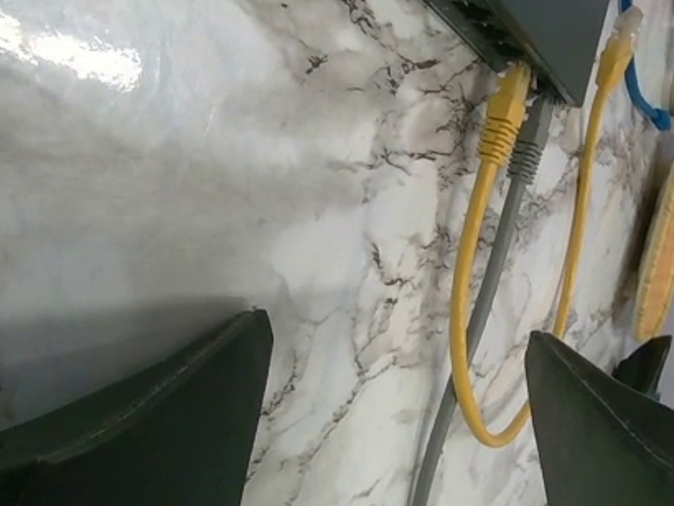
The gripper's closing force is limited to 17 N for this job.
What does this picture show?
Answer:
It shows a gripper over a marble-patterned surface, with yellow and grey cables plugged into a dark box.
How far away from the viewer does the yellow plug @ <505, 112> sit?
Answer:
206 mm
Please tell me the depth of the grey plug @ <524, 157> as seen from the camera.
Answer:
234 mm
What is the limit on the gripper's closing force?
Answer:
The closing force is limited to 17 N.
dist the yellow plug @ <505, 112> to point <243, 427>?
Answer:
131 mm
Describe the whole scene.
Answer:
A marble-patterned surface with dark veins fills most of the view, and two dark gripper fingers reach in from the bottom. At the top, a dark box has a yellow cable and a grey cable plugged into it. The yellow cable loops back up to a loose end on the right, near a bit of blue cable and a yellow-orange object at the edge.
